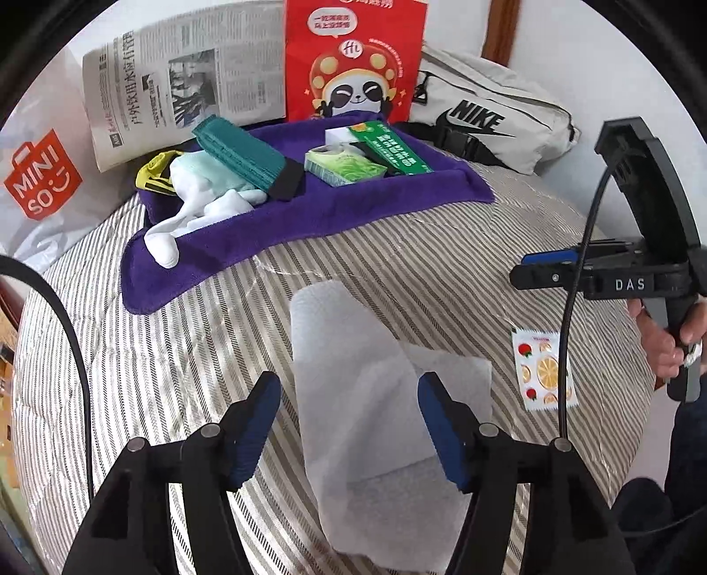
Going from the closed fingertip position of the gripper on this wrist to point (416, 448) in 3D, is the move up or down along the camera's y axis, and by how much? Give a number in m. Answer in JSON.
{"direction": "down", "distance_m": 0.042}

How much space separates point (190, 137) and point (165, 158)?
71mm

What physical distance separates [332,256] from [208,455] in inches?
6.78

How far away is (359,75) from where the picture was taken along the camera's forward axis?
0.298 metres

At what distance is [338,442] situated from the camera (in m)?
0.131

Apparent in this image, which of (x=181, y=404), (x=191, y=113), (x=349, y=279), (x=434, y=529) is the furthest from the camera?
(x=191, y=113)

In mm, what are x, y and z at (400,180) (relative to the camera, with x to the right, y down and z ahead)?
(47, -116, 227)

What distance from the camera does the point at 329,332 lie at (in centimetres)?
16.7

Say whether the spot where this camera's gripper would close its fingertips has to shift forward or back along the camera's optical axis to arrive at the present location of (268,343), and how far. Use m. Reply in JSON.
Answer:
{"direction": "forward", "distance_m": 0.033}

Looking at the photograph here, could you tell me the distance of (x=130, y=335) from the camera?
154mm

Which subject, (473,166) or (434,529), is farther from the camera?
(473,166)

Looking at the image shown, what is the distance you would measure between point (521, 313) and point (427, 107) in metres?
0.395

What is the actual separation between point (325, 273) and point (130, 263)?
0.506 ft

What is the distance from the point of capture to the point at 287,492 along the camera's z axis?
0.370 ft

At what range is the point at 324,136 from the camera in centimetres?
33.6

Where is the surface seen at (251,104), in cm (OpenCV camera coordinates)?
(-13.0, -27.0, 27.1)

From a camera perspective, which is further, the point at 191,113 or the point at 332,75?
the point at 332,75

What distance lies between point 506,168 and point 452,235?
0.316 metres

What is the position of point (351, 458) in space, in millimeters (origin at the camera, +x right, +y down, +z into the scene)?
(1, 79, 127)

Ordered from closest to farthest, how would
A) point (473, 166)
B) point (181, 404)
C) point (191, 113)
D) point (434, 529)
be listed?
point (434, 529) → point (181, 404) → point (191, 113) → point (473, 166)

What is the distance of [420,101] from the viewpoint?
14.24 inches

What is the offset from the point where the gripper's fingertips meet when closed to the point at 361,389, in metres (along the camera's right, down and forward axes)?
(0.007, 0.011, 0.016)

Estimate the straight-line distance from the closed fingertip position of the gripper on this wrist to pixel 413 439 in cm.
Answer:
5.2

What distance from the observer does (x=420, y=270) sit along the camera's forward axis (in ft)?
0.692

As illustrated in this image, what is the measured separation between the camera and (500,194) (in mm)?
318

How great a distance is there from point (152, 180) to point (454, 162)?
327 millimetres

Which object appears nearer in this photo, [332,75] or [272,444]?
[272,444]
